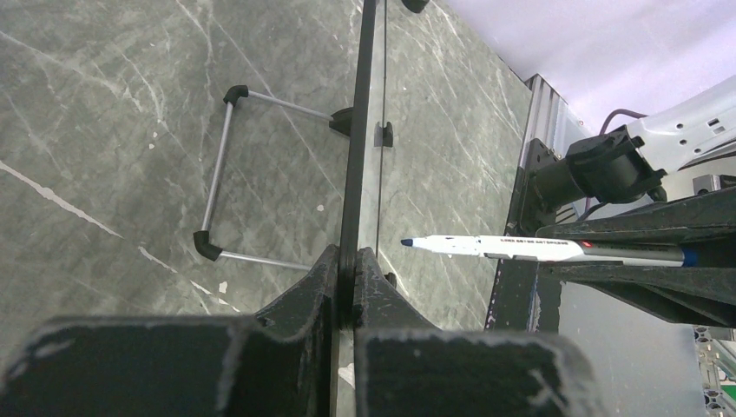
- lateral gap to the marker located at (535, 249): right by 8 centimeters
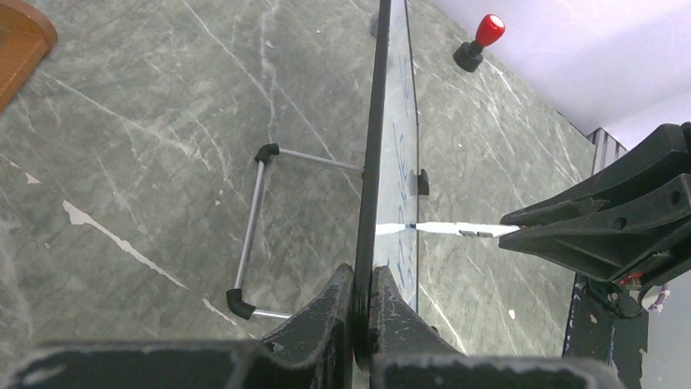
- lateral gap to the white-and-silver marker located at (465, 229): right by 6 centimeters
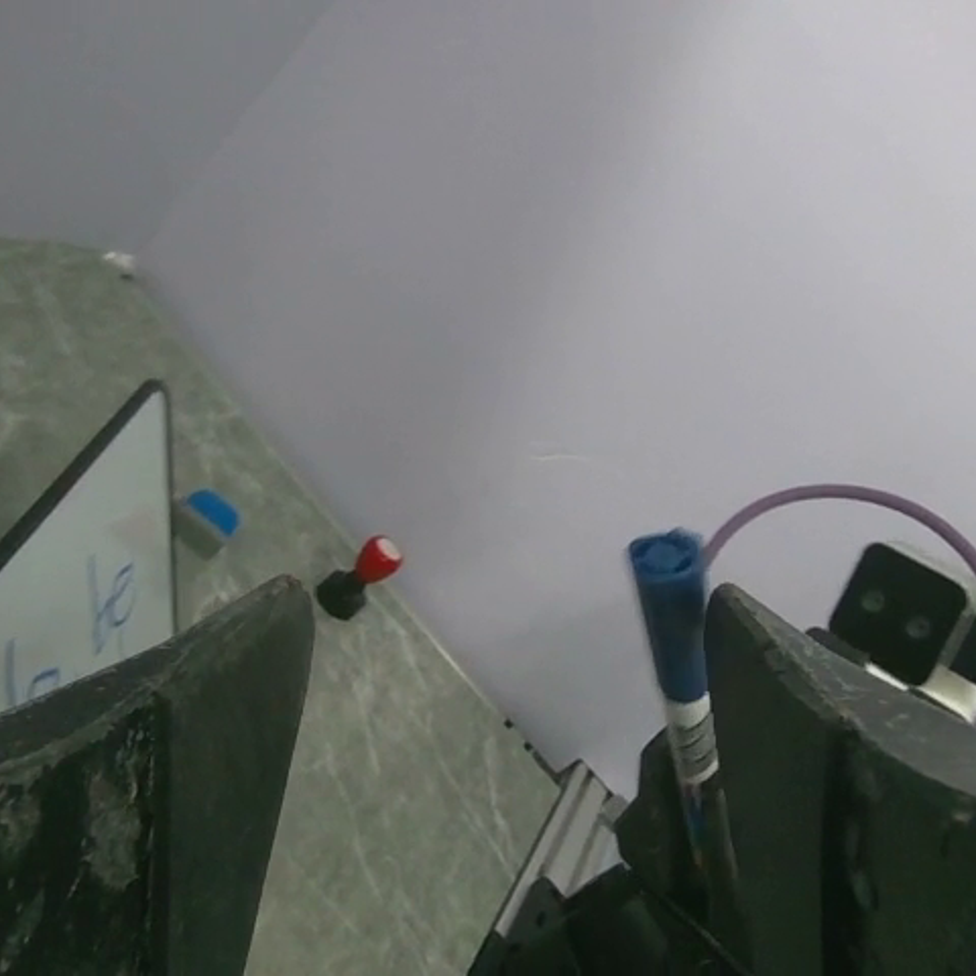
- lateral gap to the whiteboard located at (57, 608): left by 19 centimeters
